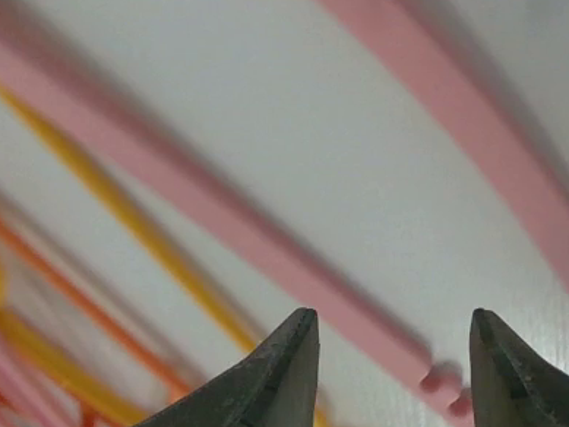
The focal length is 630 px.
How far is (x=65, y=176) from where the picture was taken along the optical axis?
0.272 m

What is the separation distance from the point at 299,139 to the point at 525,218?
7.9cm

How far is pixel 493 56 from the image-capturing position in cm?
17.2

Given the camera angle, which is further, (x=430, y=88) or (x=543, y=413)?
(x=430, y=88)

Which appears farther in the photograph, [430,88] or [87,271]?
[87,271]

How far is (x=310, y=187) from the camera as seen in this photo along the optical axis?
0.221 metres

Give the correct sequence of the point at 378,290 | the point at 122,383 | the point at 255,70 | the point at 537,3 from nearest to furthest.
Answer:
the point at 537,3
the point at 255,70
the point at 378,290
the point at 122,383

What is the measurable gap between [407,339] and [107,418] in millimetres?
177

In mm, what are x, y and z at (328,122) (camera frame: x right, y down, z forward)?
(15, -29, 206)

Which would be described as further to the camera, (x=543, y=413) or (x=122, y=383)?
(x=122, y=383)

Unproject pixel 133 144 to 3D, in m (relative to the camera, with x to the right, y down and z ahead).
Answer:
(-0.053, -0.025, 0.243)

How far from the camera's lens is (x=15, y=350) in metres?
0.331

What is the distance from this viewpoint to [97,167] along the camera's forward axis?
26.0cm

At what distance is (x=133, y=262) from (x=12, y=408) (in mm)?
120

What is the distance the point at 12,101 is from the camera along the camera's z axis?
0.847 ft

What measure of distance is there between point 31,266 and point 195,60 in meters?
0.139

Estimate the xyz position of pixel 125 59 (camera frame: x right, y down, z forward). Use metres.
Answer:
(-0.052, -0.052, 0.230)

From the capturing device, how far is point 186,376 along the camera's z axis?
30.2 cm

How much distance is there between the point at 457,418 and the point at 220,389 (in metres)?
0.177

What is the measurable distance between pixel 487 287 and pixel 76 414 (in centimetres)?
23.4

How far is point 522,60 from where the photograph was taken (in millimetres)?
168

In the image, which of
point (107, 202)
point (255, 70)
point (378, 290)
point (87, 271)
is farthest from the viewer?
point (87, 271)

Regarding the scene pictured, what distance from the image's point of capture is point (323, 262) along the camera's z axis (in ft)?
0.771
